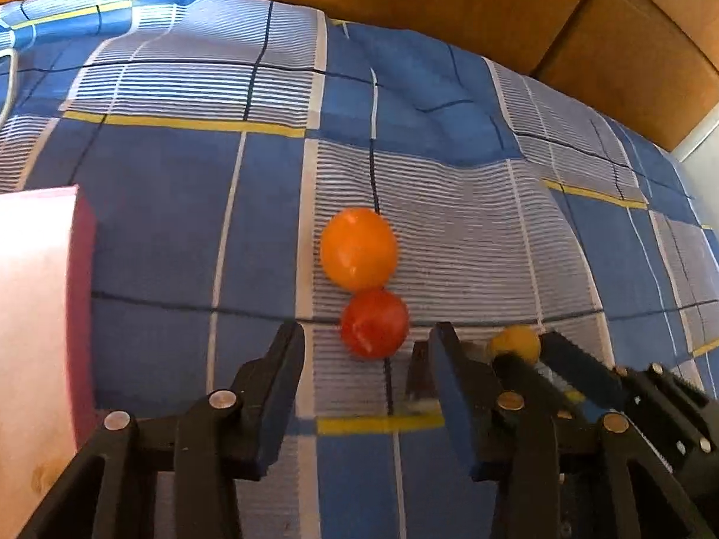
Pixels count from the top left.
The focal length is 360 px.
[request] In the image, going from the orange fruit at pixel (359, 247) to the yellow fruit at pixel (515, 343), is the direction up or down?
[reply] Down
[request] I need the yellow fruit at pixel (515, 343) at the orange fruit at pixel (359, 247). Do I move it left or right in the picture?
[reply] Left
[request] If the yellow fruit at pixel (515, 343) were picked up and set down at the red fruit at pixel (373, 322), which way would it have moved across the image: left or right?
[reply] Left
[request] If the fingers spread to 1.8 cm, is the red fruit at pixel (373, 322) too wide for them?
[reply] Yes
